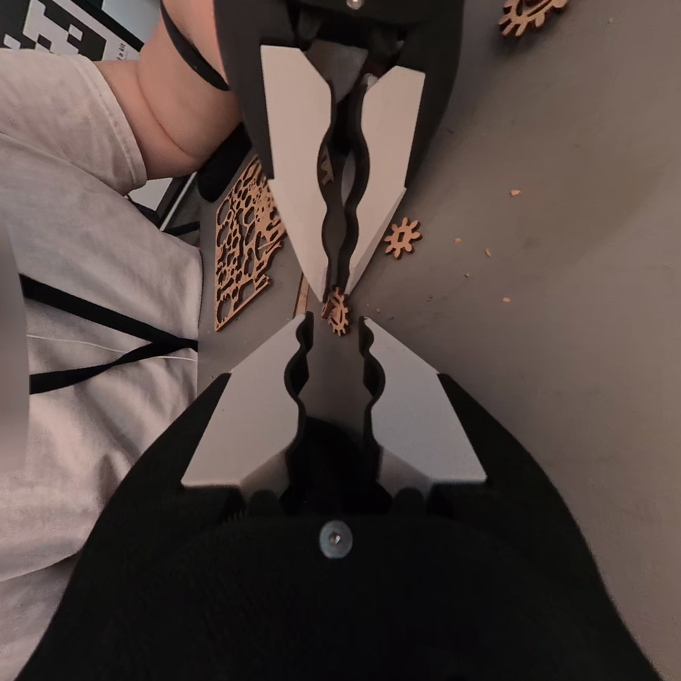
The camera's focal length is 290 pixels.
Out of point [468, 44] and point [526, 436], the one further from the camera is point [468, 44].
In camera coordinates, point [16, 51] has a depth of 24.1 centimetres.
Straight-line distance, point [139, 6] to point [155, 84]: 254.1 centimetres.
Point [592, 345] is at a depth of 9.1 centimetres.
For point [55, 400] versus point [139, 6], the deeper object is point [139, 6].
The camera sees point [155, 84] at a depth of 27.0 centimetres.
